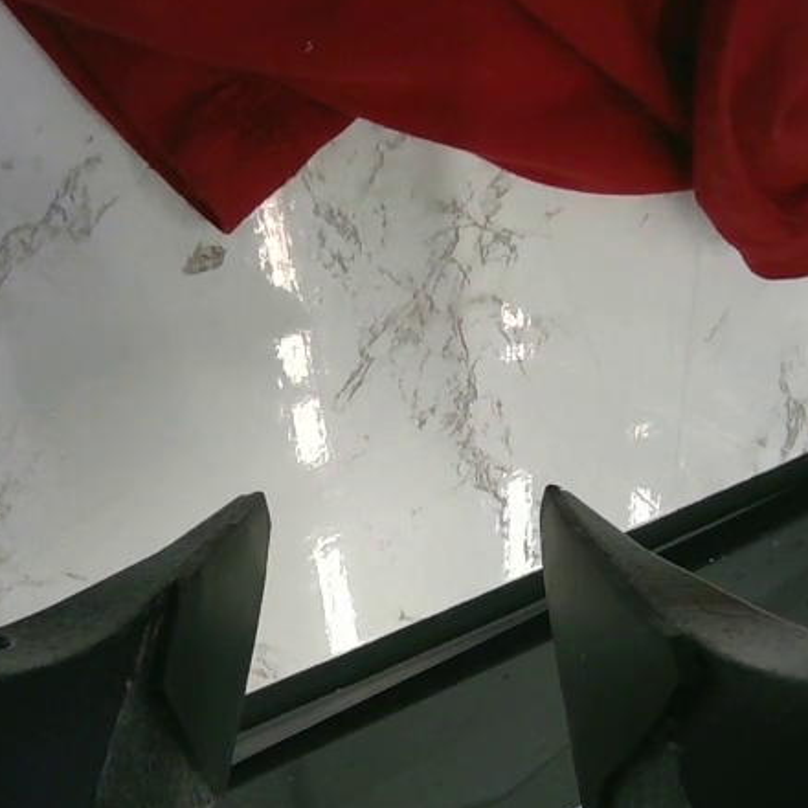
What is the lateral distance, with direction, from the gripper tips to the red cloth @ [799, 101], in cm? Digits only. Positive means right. +11.0
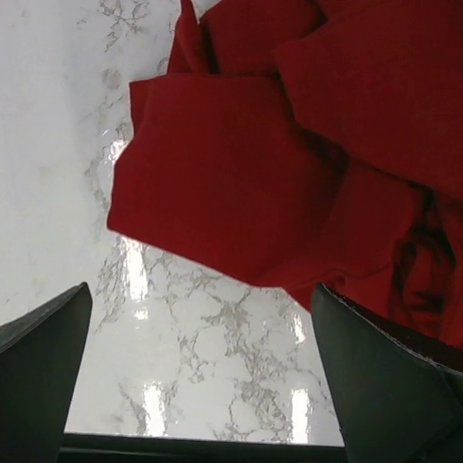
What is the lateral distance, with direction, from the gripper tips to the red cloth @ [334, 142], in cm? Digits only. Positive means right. +6.9
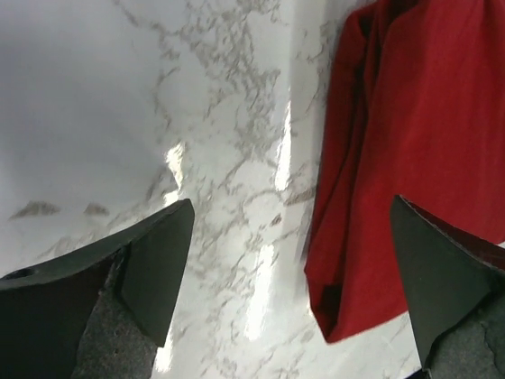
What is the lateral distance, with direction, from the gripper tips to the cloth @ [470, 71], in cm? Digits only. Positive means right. +10.1
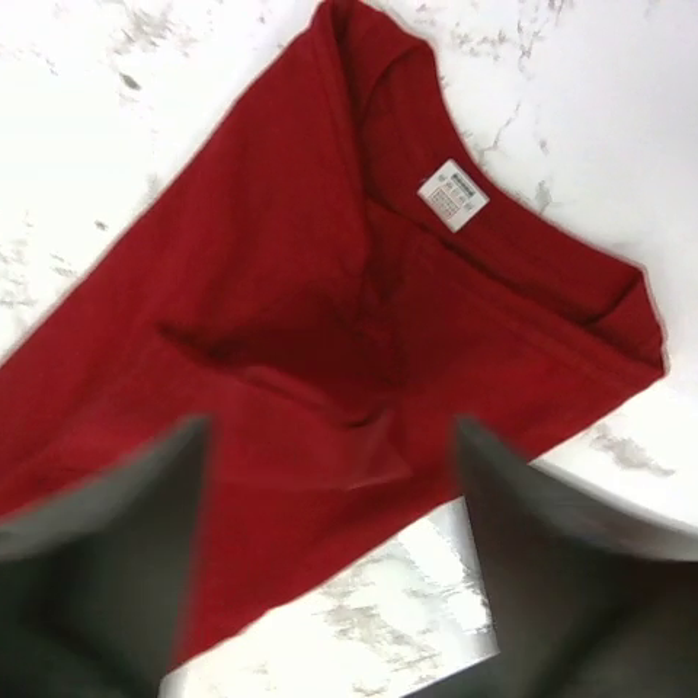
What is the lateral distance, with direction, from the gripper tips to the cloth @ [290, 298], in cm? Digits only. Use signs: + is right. -2.1
